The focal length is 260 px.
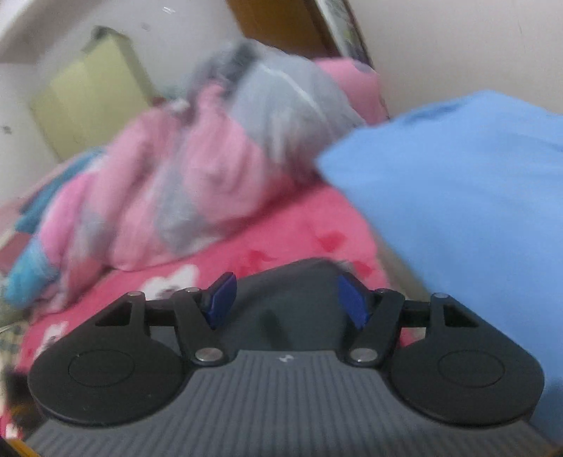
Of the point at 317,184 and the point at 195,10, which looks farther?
the point at 195,10

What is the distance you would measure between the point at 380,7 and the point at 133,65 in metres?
1.911

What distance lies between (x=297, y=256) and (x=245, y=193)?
191mm

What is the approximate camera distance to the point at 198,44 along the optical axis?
1846mm

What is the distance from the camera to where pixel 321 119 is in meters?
0.497

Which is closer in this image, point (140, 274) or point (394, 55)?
point (140, 274)

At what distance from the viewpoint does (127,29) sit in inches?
63.25

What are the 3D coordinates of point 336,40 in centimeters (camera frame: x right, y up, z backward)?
(44.0, 161.4, -196.3)

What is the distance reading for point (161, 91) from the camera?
198.3cm

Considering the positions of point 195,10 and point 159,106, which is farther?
point 195,10

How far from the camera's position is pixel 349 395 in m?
0.045

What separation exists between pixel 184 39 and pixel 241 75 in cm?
186.2

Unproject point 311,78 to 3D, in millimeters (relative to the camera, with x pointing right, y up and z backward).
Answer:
(51, 299, -503)

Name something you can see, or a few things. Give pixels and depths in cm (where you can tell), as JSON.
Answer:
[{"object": "light blue garment", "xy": [457, 193]}, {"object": "dark grey garment", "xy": [299, 285]}, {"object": "brown door", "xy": [274, 21], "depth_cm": 176.8}, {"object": "yellow-green cabinet", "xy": [88, 91], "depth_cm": 150.1}]

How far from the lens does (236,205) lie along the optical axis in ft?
1.804

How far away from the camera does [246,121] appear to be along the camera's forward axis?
525 millimetres

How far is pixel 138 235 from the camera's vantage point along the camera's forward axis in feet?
1.927

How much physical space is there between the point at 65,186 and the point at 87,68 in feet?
5.222
